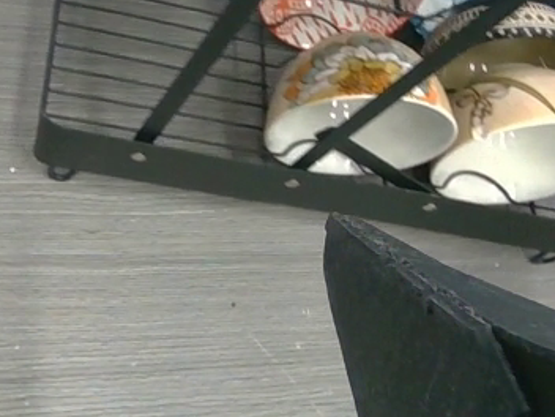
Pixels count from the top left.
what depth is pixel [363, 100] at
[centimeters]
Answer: Around 40 centimeters.
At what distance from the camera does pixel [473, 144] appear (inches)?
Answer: I'd estimate 18 inches.
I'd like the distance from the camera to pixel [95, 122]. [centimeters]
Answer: That's 43 centimeters.
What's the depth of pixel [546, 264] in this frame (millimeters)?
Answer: I'd say 566 millimeters.
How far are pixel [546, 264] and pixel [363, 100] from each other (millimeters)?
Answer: approx 249 millimeters
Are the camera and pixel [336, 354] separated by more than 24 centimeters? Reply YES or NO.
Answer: YES.
